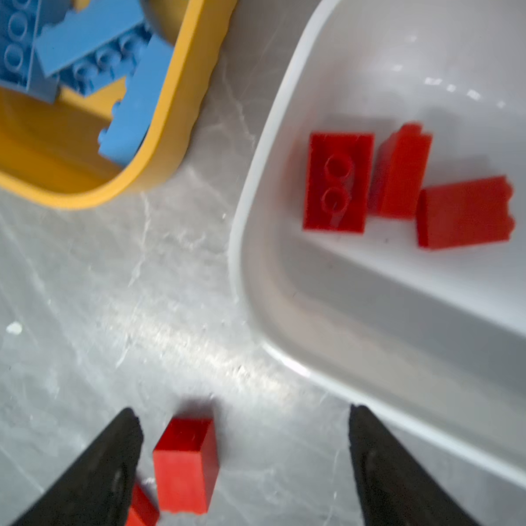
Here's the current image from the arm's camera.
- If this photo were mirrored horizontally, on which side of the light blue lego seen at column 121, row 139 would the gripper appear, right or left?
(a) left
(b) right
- (a)
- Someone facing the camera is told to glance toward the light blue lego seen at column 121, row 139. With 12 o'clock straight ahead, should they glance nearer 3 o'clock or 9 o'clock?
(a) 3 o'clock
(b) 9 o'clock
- (a)
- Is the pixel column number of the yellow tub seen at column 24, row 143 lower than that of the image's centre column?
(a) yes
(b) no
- (a)
